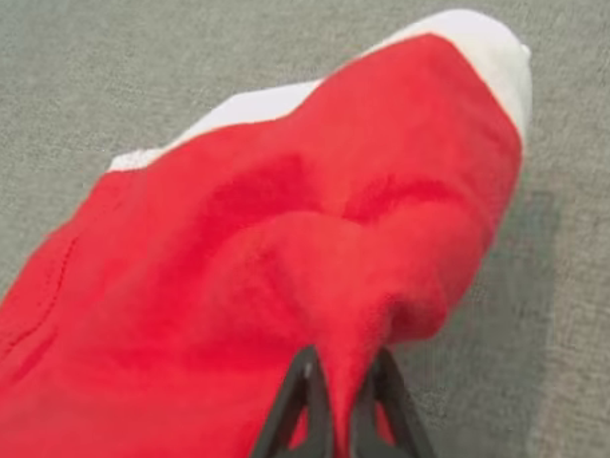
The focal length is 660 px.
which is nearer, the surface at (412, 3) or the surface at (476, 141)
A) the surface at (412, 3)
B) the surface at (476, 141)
B
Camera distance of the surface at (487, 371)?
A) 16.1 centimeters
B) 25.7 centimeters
A
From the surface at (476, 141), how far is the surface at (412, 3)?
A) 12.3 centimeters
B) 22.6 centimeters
A
